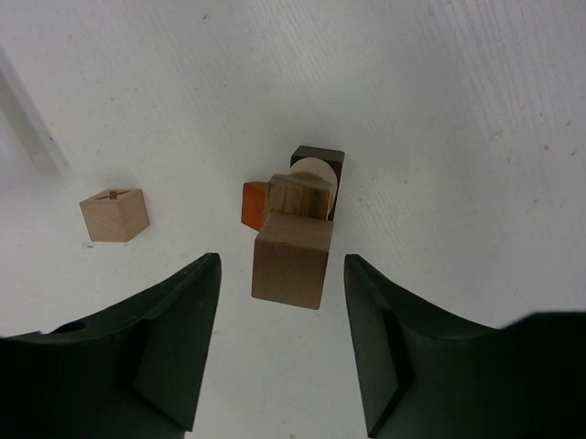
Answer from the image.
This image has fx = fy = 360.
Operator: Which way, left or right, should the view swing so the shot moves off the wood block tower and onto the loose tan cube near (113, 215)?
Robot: Left.
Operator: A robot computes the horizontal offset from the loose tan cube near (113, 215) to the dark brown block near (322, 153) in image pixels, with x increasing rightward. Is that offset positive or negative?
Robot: Positive.
